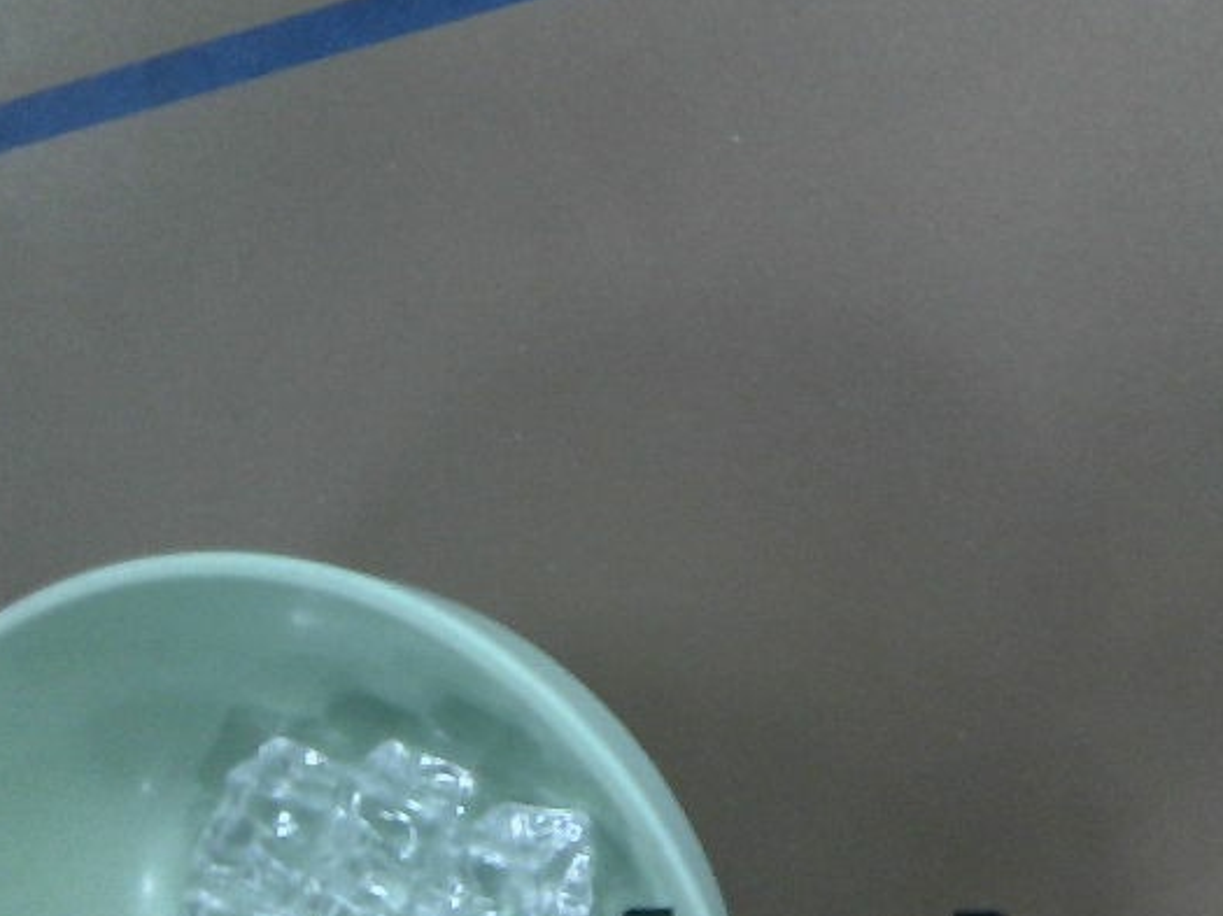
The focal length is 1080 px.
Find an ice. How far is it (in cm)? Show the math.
Position in the image: (371, 856)
Endpoints: (199, 844), (590, 844)
Size in pixels = 590 - 199 = 391 px
Actual size ~ 6.6 cm
Distance from the camera = focal length * actual size / size in pixels = 1080 * 6.6 / 391 = 18.2 cm
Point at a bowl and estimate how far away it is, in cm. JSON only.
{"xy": [131, 681], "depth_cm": 15.8}
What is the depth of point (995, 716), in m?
0.171
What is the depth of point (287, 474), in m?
0.195
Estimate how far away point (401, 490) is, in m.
0.191
